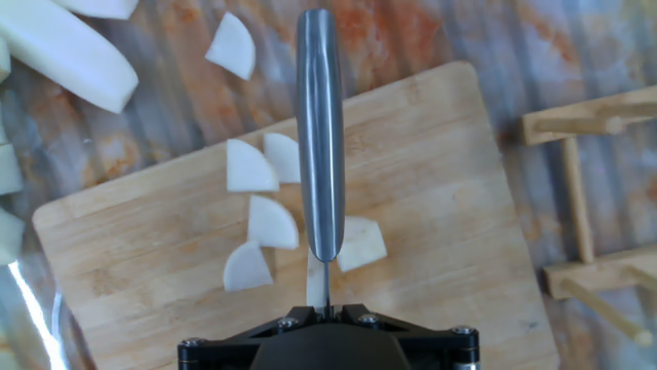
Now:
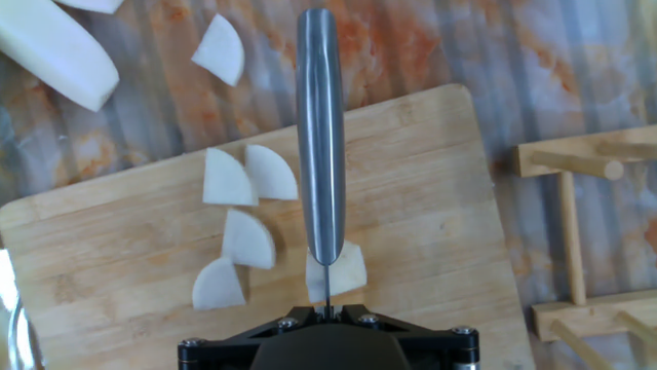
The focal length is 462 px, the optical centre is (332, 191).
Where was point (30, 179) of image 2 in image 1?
[60, 182]
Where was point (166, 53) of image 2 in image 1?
[181, 53]
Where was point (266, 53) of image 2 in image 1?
[276, 47]
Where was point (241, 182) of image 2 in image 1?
[262, 169]
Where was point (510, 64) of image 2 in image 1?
[509, 39]
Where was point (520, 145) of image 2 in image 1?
[525, 115]
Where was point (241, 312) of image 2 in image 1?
[269, 291]
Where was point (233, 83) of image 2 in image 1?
[246, 77]
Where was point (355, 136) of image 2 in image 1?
[367, 118]
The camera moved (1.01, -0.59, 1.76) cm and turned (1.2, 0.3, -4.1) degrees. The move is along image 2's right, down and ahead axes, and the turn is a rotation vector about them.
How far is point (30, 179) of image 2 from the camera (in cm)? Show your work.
Same point in image 1: (60, 182)
Lens distortion: small
Corrected for the turn = (60, 182) rotated by (-1.2, -0.3, 4.1) degrees = (58, 172)
Shift in x = 58 - 30 = 28 px
Pixels from centre = 58 - 332 = -274 px
Depth = (focal length * move right - pixels from centre * move ahead) / shift = (462 * 1.01 - (-274) * 1.76) / 28 = (466.62 - (-482.24)) / 28 = 948.86 / 28 = 33.9 cm
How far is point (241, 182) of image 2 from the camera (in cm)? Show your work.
Same point in image 1: (262, 169)
Lens distortion: small
Corrected for the turn = (262, 169) rotated by (-1.2, -0.3, 4.1) degrees = (261, 174)
Shift in x = 261 - 241 = 20 px
Pixels from centre = 261 - 332 = -71 px
Depth = (focal length * move right - pixels from centre * move ahead) / shift = (462 * 1.01 - (-71) * 1.76) / 20 = (466.62 - (-124.96)) / 20 = 591.58 / 20 = 29.6 cm
